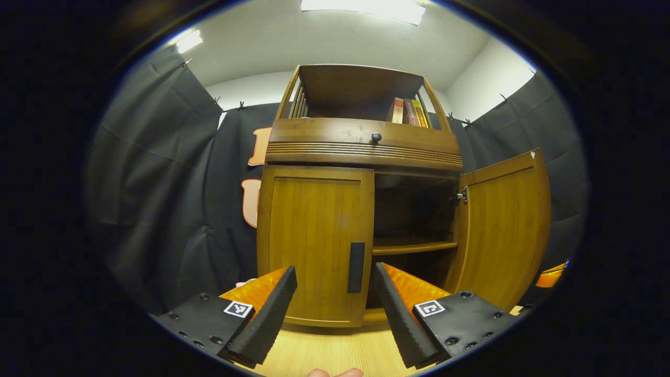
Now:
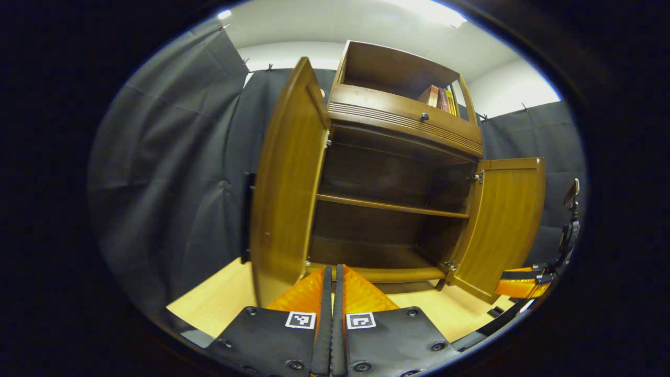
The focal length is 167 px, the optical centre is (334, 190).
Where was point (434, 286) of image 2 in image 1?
hidden
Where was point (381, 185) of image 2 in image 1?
hidden
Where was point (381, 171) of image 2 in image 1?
hidden
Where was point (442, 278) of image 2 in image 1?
hidden
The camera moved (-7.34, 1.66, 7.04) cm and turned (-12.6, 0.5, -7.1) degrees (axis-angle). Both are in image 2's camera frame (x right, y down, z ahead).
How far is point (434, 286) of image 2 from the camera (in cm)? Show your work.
In image 1: hidden, so can't triangulate
Depth ≈ 52.6 cm
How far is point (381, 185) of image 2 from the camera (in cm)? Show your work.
In image 1: hidden, so can't triangulate
Depth ≈ 76.2 cm
